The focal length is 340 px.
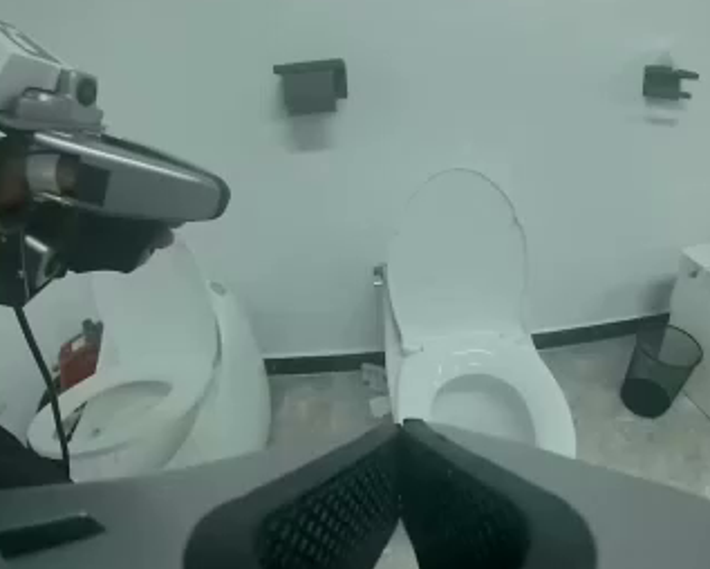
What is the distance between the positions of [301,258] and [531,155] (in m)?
0.817

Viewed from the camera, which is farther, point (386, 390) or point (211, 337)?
point (386, 390)

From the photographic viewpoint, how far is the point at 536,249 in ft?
3.502

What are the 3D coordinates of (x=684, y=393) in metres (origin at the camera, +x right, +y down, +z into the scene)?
(1.209, 0.445, 0.910)

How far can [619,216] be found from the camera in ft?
3.204

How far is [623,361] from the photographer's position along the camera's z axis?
112.2 cm

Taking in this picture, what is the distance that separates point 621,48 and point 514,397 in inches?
42.49

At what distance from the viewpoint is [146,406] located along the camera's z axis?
0.835 metres

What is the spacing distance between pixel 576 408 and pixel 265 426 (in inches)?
40.51

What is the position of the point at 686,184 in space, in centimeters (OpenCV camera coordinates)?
(122.8, -35.4, 88.2)

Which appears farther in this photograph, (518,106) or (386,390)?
(386,390)

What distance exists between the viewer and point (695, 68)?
67.4cm

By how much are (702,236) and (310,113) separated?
5.210 ft

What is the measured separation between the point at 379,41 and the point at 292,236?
644mm

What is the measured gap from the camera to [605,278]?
1.105 metres

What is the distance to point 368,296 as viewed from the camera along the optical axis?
3.935ft

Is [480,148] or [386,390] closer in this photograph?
[480,148]

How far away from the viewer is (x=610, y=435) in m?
0.882

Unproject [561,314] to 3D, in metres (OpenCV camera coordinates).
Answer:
(0.808, 0.133, 1.197)

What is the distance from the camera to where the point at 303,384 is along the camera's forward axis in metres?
1.313

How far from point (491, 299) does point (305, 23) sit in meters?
0.891
